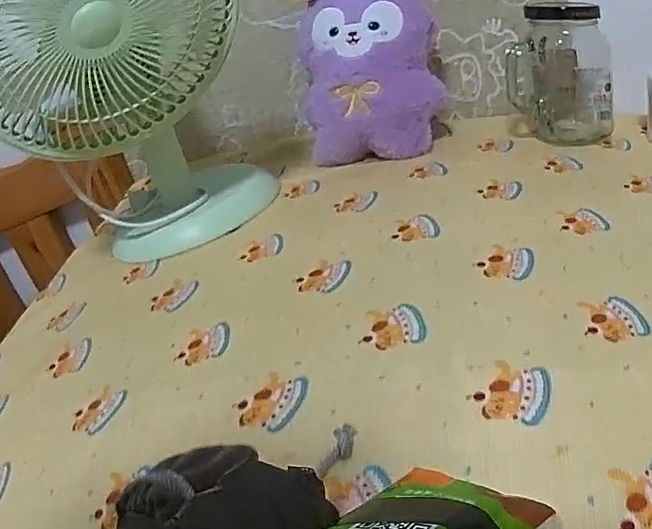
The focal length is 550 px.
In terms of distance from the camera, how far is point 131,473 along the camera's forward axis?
248 mm

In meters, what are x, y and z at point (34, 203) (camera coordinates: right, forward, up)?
(-0.416, 0.713, 0.114)

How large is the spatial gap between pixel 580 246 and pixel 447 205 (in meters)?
0.115

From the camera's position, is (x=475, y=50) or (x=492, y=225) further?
(x=475, y=50)

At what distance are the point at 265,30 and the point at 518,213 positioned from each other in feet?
1.261

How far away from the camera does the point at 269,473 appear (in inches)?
6.42

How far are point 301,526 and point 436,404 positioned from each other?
10.8 cm

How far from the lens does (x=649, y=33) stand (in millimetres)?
515

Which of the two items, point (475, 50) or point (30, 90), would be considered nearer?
point (30, 90)

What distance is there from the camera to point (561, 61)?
0.452m

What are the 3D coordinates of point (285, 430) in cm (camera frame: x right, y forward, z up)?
(-2.0, 24.6, -7.6)

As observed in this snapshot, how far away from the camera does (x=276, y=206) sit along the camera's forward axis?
1.635 feet

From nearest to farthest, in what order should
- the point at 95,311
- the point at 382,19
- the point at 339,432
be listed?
the point at 339,432
the point at 95,311
the point at 382,19

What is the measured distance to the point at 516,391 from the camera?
23.0 centimetres

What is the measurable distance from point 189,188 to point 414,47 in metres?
0.251

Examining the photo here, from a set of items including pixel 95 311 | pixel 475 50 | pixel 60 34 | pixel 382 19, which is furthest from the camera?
pixel 475 50

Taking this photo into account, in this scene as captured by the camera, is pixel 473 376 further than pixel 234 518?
Yes

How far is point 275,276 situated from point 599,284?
0.211m

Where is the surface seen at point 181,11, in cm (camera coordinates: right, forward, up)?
(-10.9, 37.3, 19.7)

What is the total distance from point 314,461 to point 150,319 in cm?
20.2

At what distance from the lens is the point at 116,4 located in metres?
0.339

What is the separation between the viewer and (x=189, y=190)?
516 mm

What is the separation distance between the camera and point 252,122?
0.658 metres
